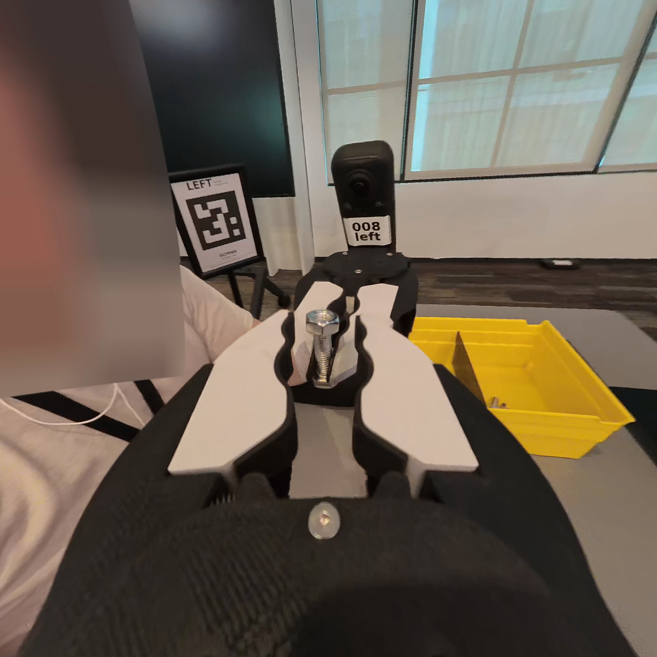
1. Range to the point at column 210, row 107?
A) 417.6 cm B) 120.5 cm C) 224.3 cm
B
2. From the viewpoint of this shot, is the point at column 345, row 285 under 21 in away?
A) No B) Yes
B
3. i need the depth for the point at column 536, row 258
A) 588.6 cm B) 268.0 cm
B
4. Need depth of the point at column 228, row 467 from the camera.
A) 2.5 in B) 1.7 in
A
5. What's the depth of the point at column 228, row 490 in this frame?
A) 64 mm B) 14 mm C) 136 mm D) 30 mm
A
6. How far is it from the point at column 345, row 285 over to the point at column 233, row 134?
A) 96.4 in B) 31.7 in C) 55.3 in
C
